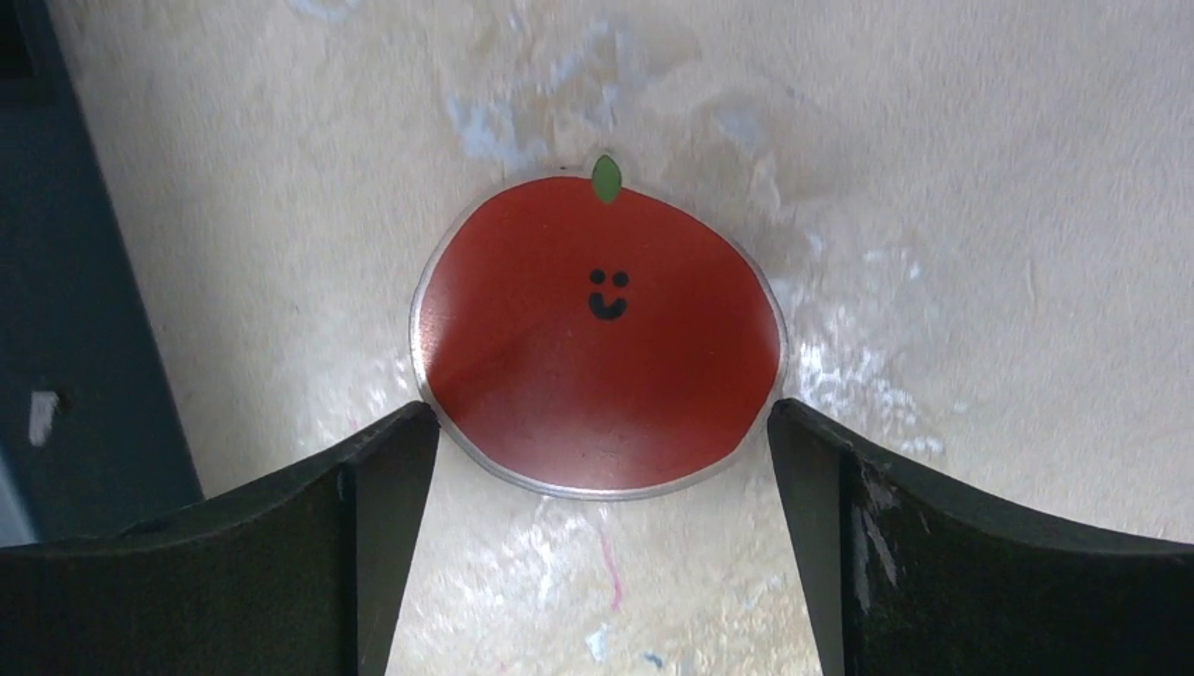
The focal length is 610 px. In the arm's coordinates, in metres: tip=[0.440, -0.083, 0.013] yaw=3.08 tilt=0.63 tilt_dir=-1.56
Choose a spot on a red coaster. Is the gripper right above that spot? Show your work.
Red coaster: pixel (599, 338)
Spot straight below the gripper: (601, 410)
Offset right in the picture ≈ 0.000 m
Offset up in the picture ≈ 0.020 m
Picture right, in the arm's axes = (cos(yaw), sin(yaw)) = (cos(3.08), sin(3.08)) = (-0.998, 0.062)
Picture up, in the arm's axes = (-sin(yaw), cos(yaw)) = (-0.062, -0.998)
Move = offset right * picture right + offset up * picture up = 0.000 * (-0.998, 0.062) + 0.020 * (-0.062, -0.998) = (-0.001, -0.020) m
Target = tip + move = (0.440, -0.083) + (-0.001, -0.020) = (0.439, -0.103) m
Distance to move = sqrt((-0.001)^2 + (-0.020)^2) = 0.02002 m
Lined up (within 0.02 m)? 0.02002 >= 0.02, so no
